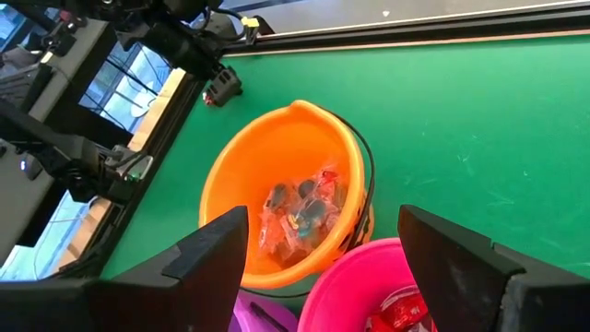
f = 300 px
(1) Find a pink bucket. Give the pixel, then the depth in meters. If it isn't there, say None.
Solution: (350, 286), 0.241 m
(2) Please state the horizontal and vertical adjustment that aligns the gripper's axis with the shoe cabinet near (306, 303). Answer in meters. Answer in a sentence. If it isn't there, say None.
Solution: None
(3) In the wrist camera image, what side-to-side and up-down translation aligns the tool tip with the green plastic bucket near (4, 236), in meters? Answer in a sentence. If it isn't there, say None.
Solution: None
(4) lateral offset of the orange bucket near (241, 175) from the gripper fingers, in meters? Tell me briefly. If it isn't there, say None.
Solution: 0.074 m to the left, approximately.
